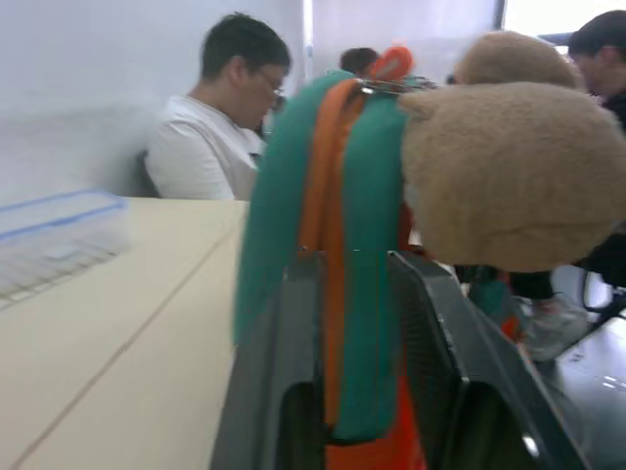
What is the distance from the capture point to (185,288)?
0.492 m

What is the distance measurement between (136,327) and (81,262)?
196 millimetres

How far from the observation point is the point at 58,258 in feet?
1.705

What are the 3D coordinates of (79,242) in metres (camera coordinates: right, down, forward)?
(-0.326, 0.008, 0.533)

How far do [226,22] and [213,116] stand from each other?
0.211 m

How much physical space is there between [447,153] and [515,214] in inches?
1.06

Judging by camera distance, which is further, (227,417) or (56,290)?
(56,290)

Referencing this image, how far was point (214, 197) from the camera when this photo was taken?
34.58 inches

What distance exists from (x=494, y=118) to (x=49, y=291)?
1.760 feet

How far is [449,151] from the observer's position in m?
0.117

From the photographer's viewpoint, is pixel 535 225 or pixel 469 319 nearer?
pixel 469 319

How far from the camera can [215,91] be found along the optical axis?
2.973ft

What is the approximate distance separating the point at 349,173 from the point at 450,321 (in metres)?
0.075

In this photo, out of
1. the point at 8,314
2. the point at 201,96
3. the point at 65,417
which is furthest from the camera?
the point at 201,96

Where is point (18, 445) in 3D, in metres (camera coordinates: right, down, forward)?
(-0.218, 0.154, 0.281)

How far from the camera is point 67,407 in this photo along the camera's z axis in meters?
0.313

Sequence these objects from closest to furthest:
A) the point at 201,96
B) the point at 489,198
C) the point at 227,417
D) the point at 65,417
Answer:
the point at 227,417 → the point at 489,198 → the point at 65,417 → the point at 201,96

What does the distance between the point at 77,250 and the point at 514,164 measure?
0.577 m

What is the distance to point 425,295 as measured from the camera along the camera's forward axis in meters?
0.073

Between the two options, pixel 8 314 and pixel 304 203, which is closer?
pixel 304 203

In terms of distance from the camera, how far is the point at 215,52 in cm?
87.9

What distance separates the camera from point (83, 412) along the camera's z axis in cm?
30.9

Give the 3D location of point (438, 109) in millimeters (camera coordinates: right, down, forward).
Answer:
(41, -42, 127)
